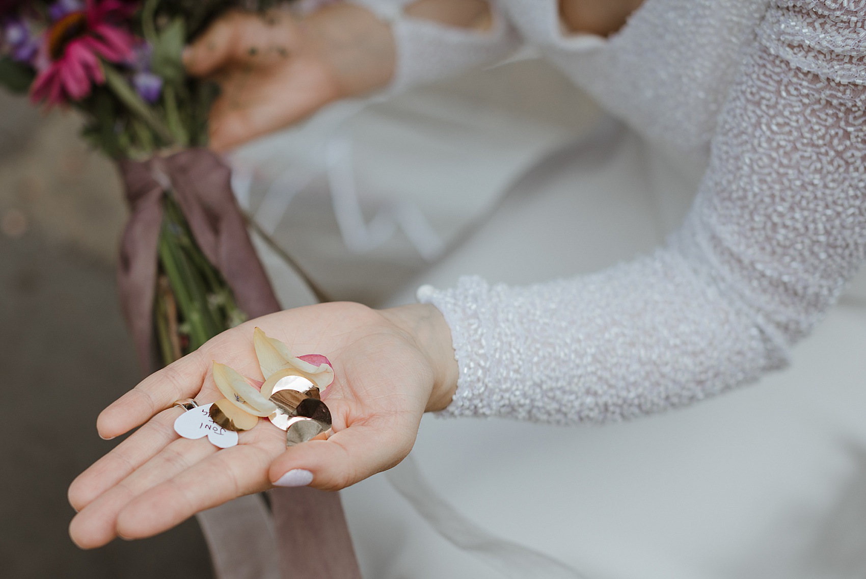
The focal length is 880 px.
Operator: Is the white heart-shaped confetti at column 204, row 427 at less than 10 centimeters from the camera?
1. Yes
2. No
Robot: 2. No
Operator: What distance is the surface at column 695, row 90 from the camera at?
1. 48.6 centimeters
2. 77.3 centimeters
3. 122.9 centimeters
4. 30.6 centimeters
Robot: 1. 48.6 centimeters
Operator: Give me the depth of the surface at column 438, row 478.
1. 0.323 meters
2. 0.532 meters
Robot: 2. 0.532 meters
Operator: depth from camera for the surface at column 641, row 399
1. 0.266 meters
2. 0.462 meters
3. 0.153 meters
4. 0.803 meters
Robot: 2. 0.462 meters
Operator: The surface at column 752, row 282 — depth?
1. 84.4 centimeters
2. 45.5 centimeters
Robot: 2. 45.5 centimeters
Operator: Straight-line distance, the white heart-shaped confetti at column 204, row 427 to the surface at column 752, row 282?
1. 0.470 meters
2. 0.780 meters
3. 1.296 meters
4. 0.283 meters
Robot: 4. 0.283 meters
